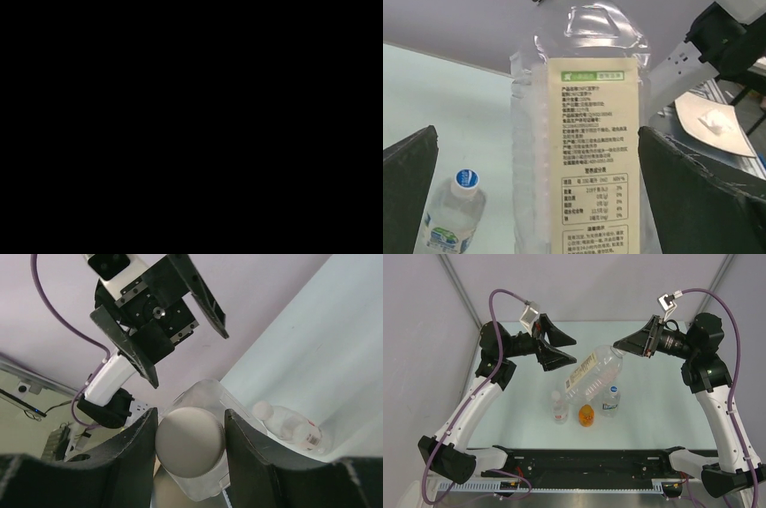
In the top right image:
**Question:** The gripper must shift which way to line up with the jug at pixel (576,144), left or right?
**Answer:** right

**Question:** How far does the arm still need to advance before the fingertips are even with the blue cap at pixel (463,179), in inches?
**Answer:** 3.6

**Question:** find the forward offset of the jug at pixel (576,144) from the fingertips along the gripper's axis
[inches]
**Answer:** 0.6

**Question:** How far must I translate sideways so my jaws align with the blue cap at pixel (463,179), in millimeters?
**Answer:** left 83

